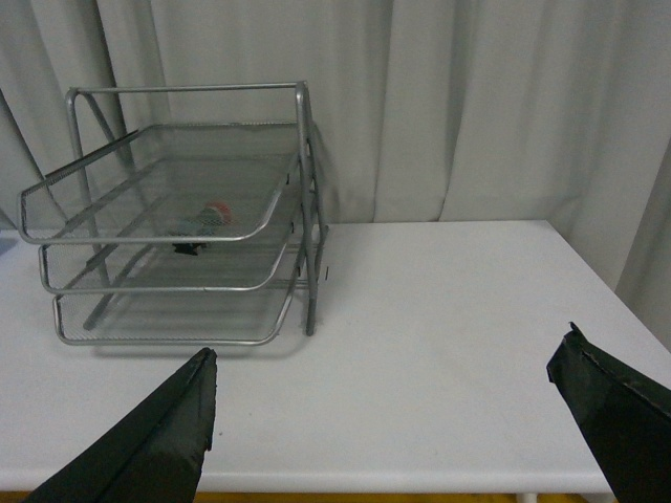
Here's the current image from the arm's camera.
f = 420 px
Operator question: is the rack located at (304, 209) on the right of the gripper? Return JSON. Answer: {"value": false}
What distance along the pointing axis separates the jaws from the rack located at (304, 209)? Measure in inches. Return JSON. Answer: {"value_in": 14.4}
